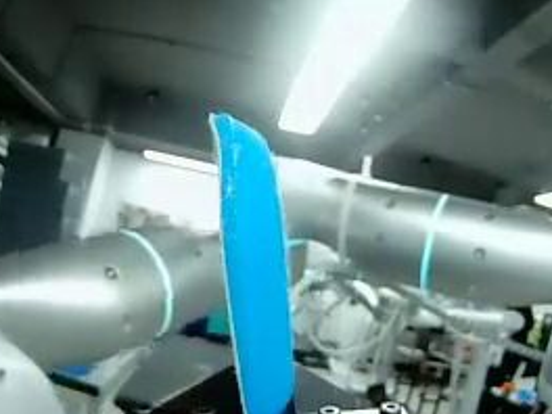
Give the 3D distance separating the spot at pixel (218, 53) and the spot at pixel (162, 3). About 64 centimeters
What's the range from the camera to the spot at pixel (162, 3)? About 282 centimeters
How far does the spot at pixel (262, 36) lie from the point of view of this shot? About 298 centimeters
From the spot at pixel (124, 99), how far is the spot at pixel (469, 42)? About 333 centimeters
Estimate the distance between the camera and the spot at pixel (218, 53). About 330 centimeters
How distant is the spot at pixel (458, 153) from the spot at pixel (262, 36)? About 212 centimeters
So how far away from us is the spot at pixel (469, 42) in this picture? About 237 centimeters
